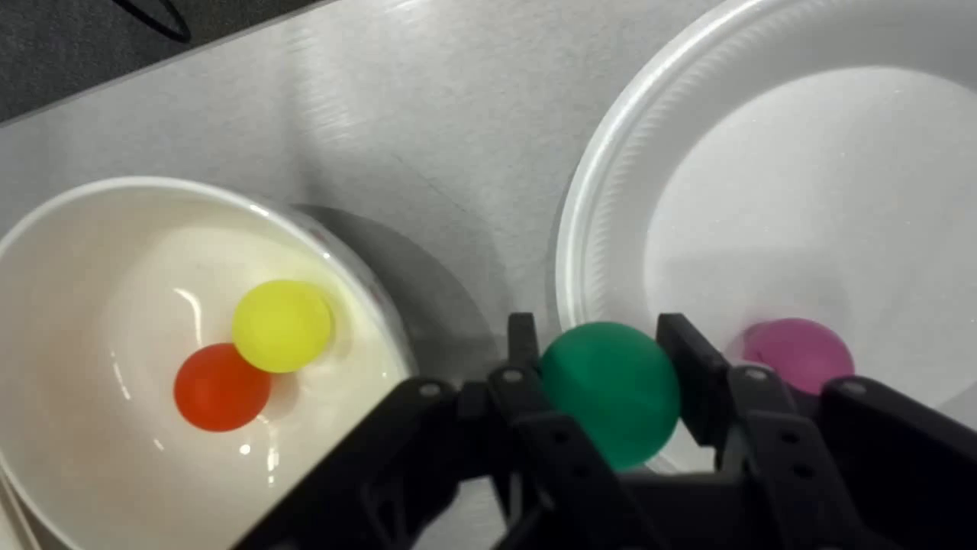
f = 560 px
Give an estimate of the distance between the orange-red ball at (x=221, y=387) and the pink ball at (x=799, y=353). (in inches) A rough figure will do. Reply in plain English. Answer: The real-world distance between the orange-red ball at (x=221, y=387) and the pink ball at (x=799, y=353) is approximately 10 inches.
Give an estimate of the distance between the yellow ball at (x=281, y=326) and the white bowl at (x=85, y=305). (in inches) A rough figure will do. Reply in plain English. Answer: The real-world distance between the yellow ball at (x=281, y=326) and the white bowl at (x=85, y=305) is approximately 3 inches.
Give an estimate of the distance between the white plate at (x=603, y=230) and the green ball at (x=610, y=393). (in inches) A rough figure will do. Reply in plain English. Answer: The real-world distance between the white plate at (x=603, y=230) and the green ball at (x=610, y=393) is approximately 4 inches.
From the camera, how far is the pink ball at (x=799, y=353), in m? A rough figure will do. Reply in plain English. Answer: Looking through the camera, the pink ball at (x=799, y=353) is about 0.22 meters away.
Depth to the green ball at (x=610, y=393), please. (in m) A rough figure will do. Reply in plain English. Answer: The green ball at (x=610, y=393) appears at a camera distance of 0.14 meters.
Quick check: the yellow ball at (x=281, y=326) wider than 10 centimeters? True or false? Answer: false
